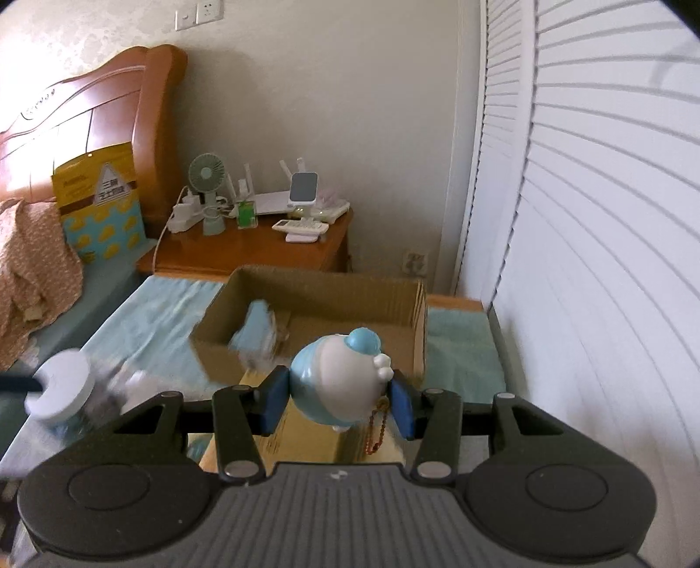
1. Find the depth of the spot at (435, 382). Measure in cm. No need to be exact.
32 centimetres
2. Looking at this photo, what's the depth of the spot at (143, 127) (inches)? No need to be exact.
28 inches
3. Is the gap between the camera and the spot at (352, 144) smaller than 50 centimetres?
No
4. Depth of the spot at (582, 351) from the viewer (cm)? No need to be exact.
20 centimetres
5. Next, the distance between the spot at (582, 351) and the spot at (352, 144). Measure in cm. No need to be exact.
81 centimetres
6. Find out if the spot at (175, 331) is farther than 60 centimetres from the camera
No
